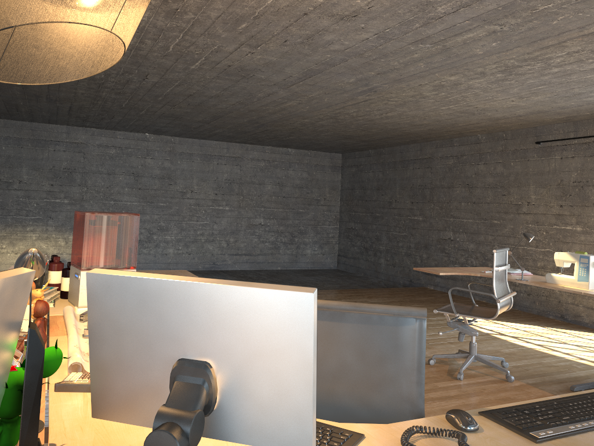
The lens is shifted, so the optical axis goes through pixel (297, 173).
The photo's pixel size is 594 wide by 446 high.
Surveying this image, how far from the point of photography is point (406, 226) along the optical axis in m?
9.36

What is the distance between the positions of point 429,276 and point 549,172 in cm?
284

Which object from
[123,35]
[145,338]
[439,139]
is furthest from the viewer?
[439,139]

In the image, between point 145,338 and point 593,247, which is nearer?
point 145,338

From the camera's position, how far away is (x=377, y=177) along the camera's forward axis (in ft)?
33.8

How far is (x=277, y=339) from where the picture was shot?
3.07 ft

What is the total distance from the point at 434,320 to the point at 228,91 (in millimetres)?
3616

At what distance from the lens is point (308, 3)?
10.3 feet

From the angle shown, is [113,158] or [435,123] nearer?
[435,123]

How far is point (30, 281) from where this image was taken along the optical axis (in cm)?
101

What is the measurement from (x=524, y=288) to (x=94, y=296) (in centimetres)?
703

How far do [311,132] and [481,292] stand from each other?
4.95 m

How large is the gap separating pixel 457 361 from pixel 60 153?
7581mm

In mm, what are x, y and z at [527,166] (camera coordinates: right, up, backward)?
(3185, 94, -7073)

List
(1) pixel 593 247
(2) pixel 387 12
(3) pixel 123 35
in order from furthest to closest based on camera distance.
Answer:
(1) pixel 593 247 > (2) pixel 387 12 > (3) pixel 123 35

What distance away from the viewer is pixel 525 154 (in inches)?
280

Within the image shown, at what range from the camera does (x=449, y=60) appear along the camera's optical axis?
4.16 metres

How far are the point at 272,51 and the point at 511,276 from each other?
2925 mm

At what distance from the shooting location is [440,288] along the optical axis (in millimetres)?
8448

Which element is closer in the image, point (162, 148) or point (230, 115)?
point (230, 115)

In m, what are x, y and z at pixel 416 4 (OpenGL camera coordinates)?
(0.72, 1.01, -3.08)

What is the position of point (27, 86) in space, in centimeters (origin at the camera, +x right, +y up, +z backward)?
(-314, 101, -596)

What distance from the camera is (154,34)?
3.87 metres
